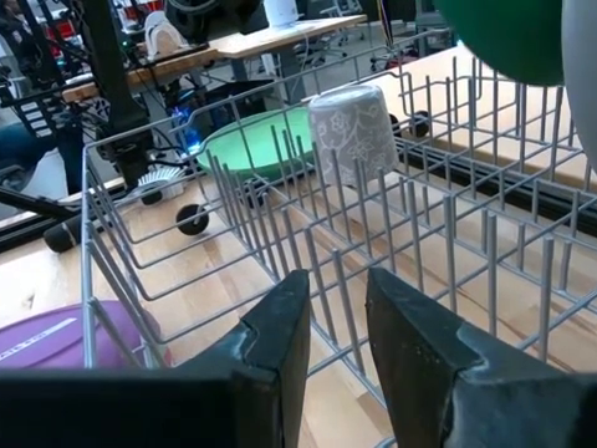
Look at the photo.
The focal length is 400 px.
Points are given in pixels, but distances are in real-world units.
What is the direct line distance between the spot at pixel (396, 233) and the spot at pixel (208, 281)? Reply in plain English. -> They're about 215 millimetres apart.
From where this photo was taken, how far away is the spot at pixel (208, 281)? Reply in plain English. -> About 449 millimetres.
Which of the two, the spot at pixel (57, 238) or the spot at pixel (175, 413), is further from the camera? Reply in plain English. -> That would be the spot at pixel (57, 238).
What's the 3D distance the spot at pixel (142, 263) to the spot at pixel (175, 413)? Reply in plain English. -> That's roughly 516 millimetres.
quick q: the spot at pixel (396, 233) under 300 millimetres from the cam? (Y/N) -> N.
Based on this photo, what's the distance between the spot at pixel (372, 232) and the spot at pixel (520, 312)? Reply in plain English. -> I'd say 183 millimetres.
